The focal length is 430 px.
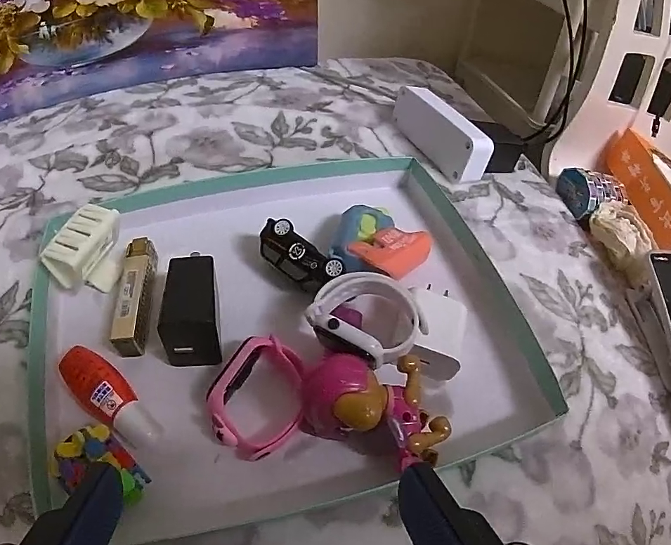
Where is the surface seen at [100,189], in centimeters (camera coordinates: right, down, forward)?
(-19.6, -7.9, 32.6)

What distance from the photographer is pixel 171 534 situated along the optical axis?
6.73 inches

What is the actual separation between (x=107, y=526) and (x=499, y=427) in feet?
0.729

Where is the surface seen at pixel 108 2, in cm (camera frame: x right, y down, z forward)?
(-23.4, -32.9, 37.8)

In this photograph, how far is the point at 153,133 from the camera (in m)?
0.383

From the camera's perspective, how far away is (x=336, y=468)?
8.16 inches

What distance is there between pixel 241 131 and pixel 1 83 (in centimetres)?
33.0

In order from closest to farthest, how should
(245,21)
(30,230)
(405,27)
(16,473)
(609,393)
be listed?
(16,473) → (609,393) → (30,230) → (245,21) → (405,27)

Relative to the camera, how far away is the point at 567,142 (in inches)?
16.19

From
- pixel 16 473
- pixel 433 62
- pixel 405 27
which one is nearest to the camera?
pixel 16 473

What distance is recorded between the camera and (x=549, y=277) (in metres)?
0.328

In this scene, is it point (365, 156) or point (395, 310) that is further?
point (365, 156)

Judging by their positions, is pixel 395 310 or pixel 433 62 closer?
pixel 395 310

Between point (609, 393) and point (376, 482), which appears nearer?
point (376, 482)

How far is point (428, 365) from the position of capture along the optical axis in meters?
0.240

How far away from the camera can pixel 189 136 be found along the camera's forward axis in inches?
15.09

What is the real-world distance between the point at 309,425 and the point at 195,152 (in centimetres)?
26.7

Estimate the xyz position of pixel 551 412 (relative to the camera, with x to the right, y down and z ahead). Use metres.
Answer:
(0.135, 0.077, 0.231)

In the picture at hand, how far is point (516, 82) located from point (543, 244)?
0.461 metres

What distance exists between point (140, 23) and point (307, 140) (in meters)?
0.257

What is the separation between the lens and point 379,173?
34.7 centimetres

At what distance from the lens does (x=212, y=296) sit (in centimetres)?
22.0

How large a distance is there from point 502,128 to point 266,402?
1.175 feet
